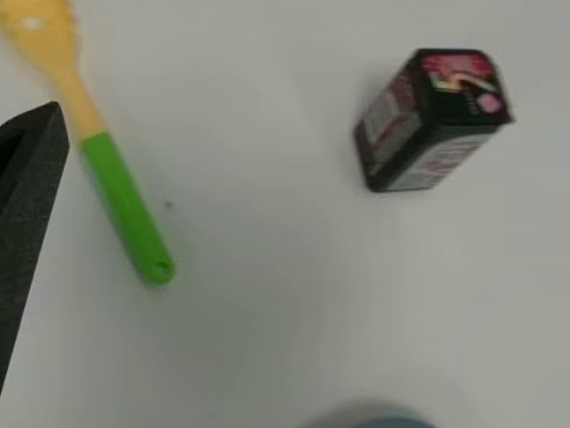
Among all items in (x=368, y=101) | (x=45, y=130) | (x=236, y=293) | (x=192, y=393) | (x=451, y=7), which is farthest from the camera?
(x=451, y=7)

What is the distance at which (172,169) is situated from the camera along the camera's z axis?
0.370 m

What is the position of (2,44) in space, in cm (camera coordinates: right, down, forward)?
(-14.0, -8.4, 36.7)

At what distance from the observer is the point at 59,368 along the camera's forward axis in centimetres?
32.0

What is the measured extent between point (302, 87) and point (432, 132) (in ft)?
0.329

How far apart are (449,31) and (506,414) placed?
23.1 cm

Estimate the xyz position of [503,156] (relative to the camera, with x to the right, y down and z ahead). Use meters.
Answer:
(0.128, -0.034, 0.438)

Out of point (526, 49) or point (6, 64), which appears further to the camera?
point (526, 49)

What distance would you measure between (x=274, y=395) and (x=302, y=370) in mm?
18

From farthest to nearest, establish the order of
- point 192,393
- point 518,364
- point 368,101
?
point 368,101, point 518,364, point 192,393

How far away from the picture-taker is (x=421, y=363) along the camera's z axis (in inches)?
14.63

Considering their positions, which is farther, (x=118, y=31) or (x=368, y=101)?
(x=368, y=101)

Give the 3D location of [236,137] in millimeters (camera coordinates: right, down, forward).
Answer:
(-25, -40, 388)

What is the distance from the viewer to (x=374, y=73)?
433mm

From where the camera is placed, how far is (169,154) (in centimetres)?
37.3

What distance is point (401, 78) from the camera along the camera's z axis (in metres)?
0.353

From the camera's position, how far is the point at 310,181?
392 mm

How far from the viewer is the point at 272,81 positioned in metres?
0.408

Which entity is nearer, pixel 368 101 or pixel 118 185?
pixel 118 185

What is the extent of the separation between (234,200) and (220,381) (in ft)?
0.289

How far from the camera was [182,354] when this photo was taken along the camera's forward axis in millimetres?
338

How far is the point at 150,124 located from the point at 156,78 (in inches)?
1.09

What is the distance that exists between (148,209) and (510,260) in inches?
7.75
